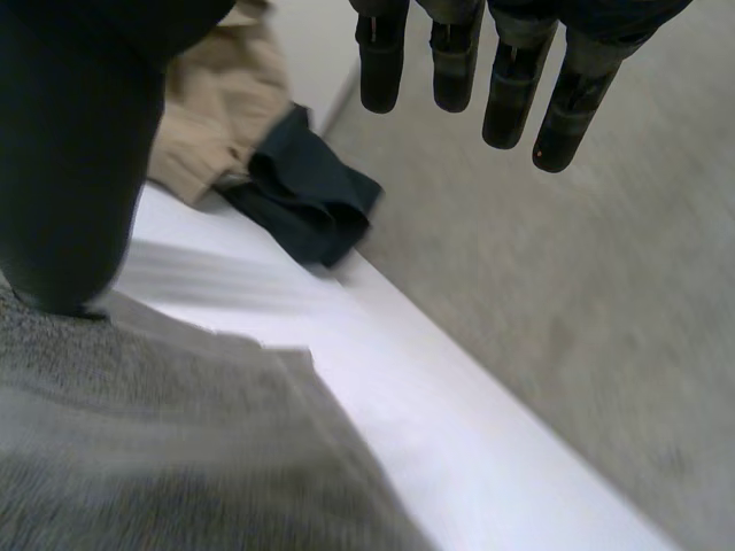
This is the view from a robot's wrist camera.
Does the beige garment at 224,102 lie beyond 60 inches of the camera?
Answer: No.
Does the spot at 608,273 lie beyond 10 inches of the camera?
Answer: Yes.
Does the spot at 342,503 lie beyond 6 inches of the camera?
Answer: Yes.
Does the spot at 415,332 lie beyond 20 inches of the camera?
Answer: Yes.
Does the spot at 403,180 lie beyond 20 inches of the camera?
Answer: Yes.
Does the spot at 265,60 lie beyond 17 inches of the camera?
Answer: Yes.
